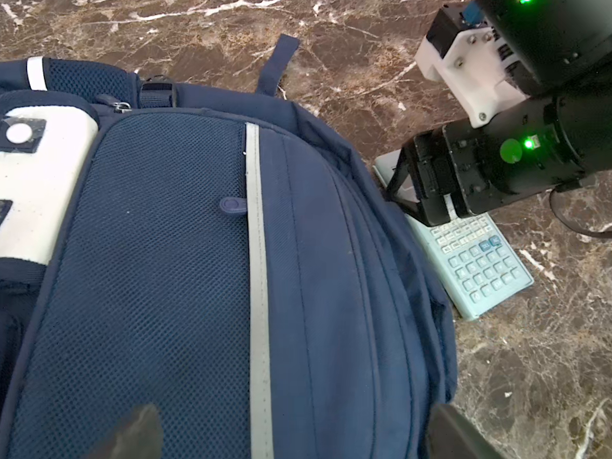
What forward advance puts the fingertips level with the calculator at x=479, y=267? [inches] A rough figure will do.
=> 8 in ahead.
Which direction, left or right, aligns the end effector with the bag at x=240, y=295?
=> Left!
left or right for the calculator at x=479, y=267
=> Right, judging by the image.
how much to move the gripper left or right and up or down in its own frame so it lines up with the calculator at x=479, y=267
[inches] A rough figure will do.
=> Go 7 in to the right and 3 in down.
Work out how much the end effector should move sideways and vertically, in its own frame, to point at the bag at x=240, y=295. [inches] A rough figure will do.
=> To center the bag at x=240, y=295 on the tool axis, the gripper moves 1 in to the left and 1 in down.
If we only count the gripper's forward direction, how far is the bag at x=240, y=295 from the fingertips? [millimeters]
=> About 91 mm, forward only.
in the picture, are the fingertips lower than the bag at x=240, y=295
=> Yes.
